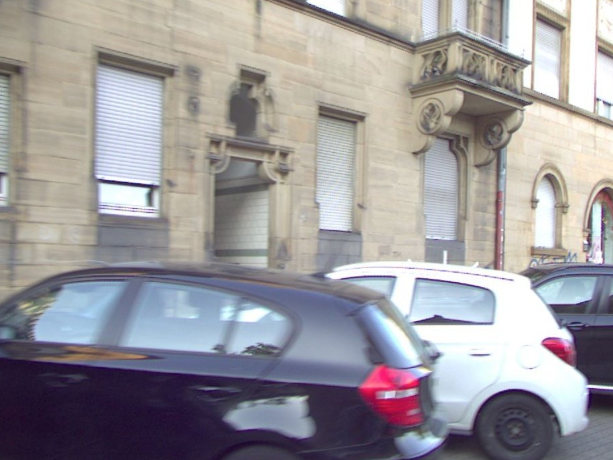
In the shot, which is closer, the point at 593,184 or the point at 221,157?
the point at 221,157

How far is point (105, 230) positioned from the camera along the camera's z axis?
9016mm

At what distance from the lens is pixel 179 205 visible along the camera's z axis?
984cm

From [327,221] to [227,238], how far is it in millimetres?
1889

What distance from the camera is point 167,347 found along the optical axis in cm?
403

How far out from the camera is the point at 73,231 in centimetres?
866

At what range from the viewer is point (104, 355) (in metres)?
3.40

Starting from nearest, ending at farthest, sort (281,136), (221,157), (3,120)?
(3,120), (221,157), (281,136)

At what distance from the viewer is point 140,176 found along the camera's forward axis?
31.7 feet

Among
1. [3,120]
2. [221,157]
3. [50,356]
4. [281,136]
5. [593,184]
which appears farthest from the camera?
[593,184]

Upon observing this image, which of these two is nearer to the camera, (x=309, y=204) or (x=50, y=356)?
(x=50, y=356)

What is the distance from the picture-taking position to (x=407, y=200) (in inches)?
532

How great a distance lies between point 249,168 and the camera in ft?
39.6

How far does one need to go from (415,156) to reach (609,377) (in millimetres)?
7301

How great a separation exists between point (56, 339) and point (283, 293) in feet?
5.02

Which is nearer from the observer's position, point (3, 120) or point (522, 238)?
point (3, 120)

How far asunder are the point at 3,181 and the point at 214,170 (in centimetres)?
321

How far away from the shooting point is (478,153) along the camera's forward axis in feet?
49.9

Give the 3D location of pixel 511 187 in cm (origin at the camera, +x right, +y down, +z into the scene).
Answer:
(479, -93, 1622)

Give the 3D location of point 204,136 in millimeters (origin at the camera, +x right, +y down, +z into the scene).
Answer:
(-1568, -1358, 10176)

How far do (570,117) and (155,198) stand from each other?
12.7 metres

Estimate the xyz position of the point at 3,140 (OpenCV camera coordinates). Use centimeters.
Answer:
(-385, -109, 835)

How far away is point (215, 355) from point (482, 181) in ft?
37.9
